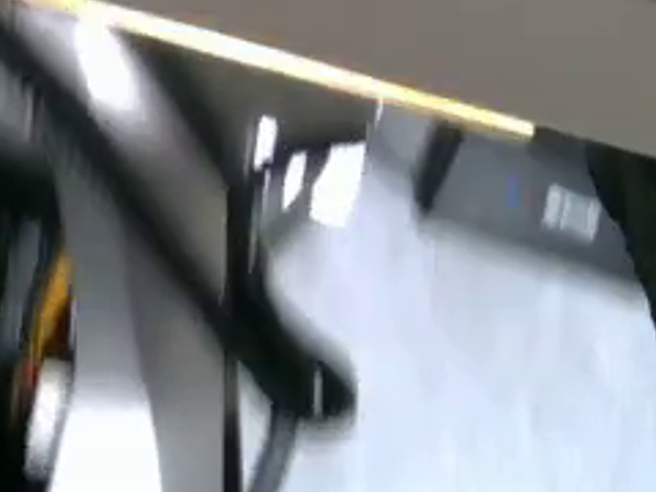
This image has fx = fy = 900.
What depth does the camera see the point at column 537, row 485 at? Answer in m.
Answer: approximately 0.851 meters
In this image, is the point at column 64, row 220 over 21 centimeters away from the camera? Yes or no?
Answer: yes
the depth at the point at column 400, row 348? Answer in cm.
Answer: approximately 78.5 centimeters
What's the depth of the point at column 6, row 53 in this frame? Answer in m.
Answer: approximately 0.398 meters
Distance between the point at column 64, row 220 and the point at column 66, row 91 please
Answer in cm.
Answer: approximately 6.9 centimeters
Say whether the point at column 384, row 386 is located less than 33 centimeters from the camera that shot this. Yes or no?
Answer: no
